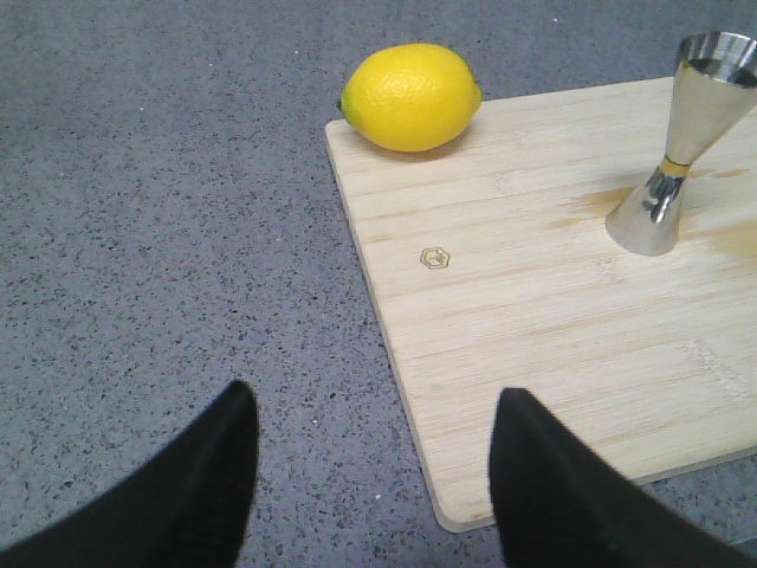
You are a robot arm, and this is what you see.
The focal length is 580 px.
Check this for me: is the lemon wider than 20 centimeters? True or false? False.
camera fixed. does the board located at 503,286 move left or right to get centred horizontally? left
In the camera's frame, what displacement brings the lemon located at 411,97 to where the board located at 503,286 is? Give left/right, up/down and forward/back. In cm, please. right 5, then down 11, then back 2
